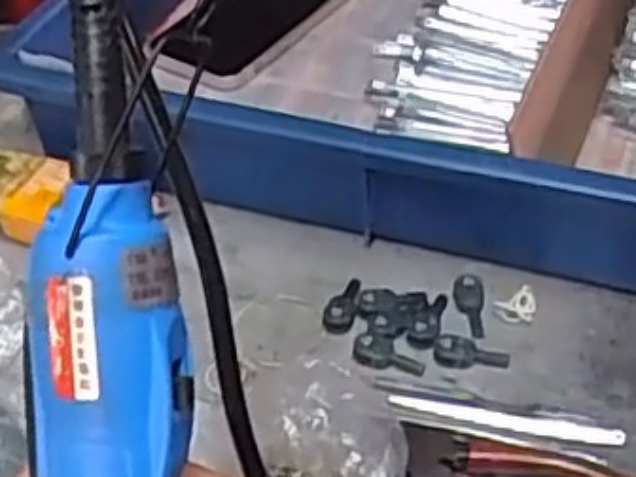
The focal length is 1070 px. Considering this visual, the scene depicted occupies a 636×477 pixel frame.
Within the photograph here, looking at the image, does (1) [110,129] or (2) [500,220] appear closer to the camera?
(1) [110,129]

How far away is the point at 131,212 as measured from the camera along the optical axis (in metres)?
0.267

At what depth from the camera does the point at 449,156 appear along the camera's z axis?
1.600 ft

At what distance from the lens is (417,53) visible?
629mm

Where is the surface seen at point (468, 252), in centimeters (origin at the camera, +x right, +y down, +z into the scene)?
(7.6, 0.7, 53.7)

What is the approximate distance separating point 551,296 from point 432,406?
3.65 inches

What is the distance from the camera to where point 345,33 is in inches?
26.92

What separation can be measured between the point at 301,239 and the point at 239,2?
0.258 metres

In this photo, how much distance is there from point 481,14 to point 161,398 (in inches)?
16.85

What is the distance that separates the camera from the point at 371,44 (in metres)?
0.679

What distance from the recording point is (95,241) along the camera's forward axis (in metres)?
0.259

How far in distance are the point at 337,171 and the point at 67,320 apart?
0.269m

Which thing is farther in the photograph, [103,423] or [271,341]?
[271,341]

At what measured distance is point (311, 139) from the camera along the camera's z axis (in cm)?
50.7

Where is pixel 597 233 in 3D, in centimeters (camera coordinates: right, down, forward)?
(12.8, -0.2, 48.9)

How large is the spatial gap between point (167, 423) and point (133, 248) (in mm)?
45

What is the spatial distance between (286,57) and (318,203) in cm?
15.1

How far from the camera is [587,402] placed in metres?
0.473

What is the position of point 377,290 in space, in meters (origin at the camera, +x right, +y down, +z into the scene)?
(0.029, 0.025, 0.523)

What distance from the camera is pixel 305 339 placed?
51.5cm

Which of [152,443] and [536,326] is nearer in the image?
[152,443]
